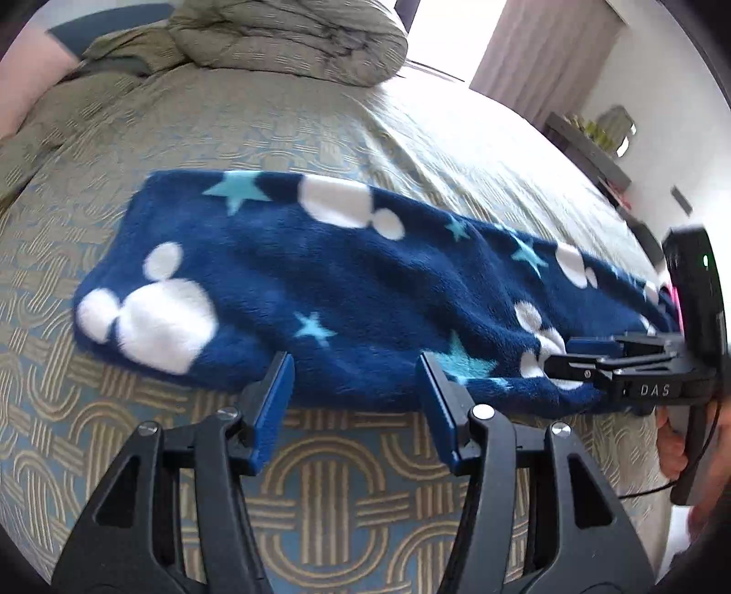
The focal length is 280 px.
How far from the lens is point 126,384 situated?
12.0 cm

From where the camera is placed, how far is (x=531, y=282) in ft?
0.763

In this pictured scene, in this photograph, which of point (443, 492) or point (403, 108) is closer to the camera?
point (443, 492)

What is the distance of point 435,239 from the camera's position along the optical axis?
22.1 centimetres

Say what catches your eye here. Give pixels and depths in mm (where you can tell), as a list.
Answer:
- rumpled duvet [292, 36]
- fleece pants [346, 283]: 176 mm
- patterned bedspread [315, 493]: 115 mm

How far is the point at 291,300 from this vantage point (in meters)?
0.159

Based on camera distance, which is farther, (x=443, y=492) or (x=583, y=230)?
(x=583, y=230)

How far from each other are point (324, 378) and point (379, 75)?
715 millimetres

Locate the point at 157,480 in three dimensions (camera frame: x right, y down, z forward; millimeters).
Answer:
(-51, 49, 47)

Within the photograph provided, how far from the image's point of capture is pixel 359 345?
0.156 meters

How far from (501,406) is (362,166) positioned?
11.25 inches

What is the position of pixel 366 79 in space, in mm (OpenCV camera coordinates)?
(30, -526, 548)

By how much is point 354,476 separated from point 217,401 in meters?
0.084

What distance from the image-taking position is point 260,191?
20.0cm

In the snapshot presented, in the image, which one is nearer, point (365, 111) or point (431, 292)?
point (431, 292)

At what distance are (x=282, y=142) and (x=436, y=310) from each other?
0.276 metres

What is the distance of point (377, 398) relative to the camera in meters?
0.138

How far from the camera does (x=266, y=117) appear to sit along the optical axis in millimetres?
347
